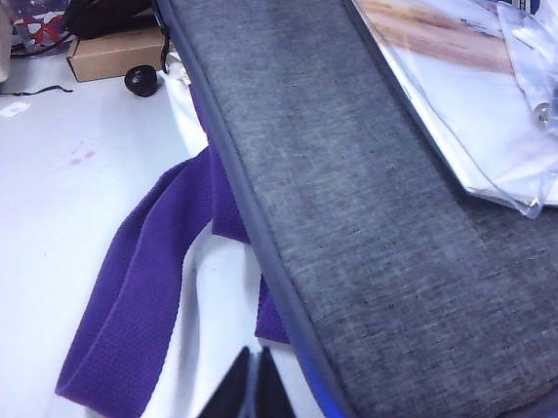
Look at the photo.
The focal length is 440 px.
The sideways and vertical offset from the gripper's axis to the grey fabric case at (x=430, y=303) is 5 centimetres right and 3 centimetres down.
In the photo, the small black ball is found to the left of the gripper.
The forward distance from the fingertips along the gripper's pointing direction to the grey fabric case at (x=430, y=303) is 4 centimetres.
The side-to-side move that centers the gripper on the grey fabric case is 5 centimetres right.
